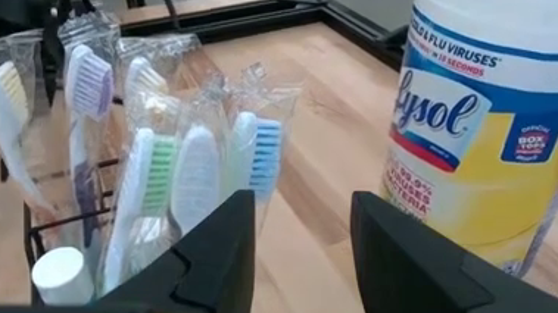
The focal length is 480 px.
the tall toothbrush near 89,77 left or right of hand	left
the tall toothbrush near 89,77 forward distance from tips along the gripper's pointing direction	9 centimetres
